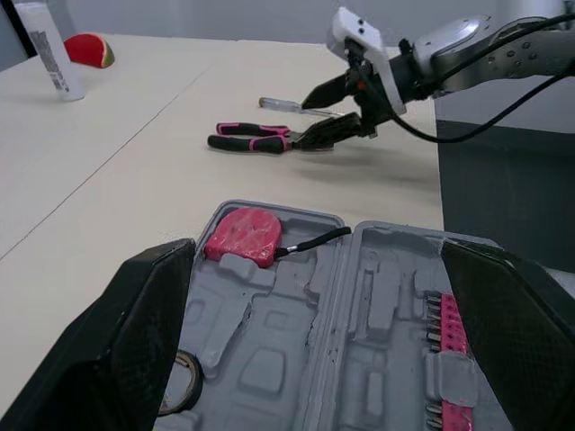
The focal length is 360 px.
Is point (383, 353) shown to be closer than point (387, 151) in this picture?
Yes

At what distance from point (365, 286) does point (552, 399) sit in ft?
0.689

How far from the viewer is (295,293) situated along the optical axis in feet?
0.904

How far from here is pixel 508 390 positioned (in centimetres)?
7.2

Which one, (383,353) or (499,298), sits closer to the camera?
(499,298)

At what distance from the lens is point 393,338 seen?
24.5 centimetres

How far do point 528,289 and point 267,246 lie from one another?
23.9 centimetres

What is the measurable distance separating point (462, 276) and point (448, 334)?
0.171 m

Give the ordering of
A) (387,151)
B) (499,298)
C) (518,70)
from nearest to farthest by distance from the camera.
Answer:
(499,298) → (518,70) → (387,151)

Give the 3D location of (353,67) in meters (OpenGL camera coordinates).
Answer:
(0.061, 0.139, -0.330)

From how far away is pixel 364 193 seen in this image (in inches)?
14.59

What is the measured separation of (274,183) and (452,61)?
20.5cm

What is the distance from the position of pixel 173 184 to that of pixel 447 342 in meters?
0.307

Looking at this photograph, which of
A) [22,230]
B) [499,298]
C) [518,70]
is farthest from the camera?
[22,230]

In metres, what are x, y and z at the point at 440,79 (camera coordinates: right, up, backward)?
(0.141, 0.126, -0.325)

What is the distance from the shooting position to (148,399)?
0.068 metres

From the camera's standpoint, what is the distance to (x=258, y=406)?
0.711 feet

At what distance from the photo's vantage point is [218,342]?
243mm

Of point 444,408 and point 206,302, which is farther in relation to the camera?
point 206,302

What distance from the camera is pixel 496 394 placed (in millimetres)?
77

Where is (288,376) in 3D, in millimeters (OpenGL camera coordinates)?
(1, -104, -229)

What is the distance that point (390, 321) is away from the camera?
0.246 metres

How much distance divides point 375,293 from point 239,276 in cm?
10.6
